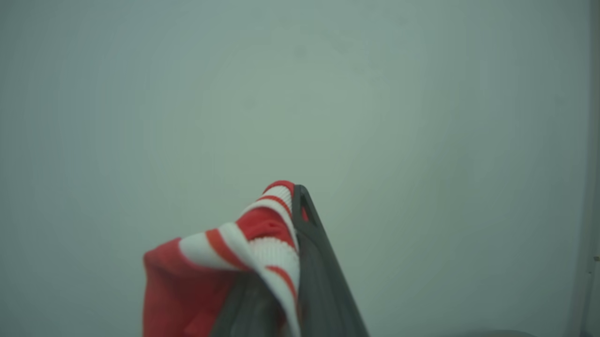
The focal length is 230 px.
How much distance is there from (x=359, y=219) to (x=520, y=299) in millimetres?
742

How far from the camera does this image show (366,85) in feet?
1.916

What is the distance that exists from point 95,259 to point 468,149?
3.327 feet

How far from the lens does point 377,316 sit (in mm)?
664

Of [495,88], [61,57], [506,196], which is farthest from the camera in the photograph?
[506,196]

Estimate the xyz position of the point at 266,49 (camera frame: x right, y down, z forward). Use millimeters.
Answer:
(-79, -313, 523)

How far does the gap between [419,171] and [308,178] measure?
322 millimetres

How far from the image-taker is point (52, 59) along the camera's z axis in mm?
440

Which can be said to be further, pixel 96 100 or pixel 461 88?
pixel 461 88

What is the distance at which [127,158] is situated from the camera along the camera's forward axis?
495 mm

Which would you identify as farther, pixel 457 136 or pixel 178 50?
pixel 457 136

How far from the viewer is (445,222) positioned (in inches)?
26.60

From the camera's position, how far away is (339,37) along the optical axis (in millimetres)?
551

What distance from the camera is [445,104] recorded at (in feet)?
2.067

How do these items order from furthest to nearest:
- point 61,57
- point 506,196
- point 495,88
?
1. point 506,196
2. point 495,88
3. point 61,57

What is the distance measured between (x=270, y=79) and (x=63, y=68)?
0.434 meters

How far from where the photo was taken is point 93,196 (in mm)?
488

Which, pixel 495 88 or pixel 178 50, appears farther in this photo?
pixel 495 88

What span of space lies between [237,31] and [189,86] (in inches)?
6.49

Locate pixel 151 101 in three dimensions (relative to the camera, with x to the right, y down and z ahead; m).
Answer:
(-0.325, -0.184, 0.491)

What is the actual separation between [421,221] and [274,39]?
620 millimetres

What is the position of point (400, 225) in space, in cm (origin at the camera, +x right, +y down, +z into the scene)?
(28.3, 11.5, 64.7)

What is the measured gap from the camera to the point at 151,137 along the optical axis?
500mm
